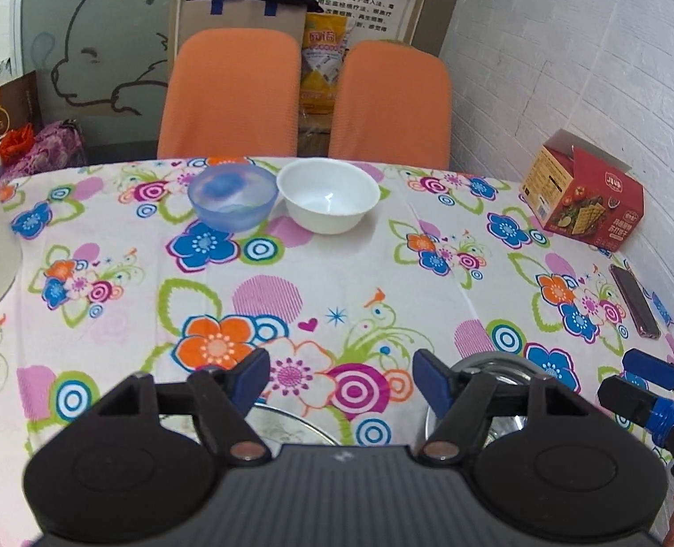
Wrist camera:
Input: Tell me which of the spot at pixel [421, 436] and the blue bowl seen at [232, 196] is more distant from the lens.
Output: blue bowl seen at [232, 196]
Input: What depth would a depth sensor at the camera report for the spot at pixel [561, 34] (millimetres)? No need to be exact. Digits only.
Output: 535
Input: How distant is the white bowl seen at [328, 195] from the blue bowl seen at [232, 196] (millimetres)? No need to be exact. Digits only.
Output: 116
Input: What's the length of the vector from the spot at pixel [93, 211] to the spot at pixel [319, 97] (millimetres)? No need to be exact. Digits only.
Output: 975
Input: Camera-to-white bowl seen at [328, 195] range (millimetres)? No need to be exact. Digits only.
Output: 396
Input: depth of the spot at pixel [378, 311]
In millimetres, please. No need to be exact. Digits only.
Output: 308
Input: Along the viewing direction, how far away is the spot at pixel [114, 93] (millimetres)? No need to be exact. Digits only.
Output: 1022
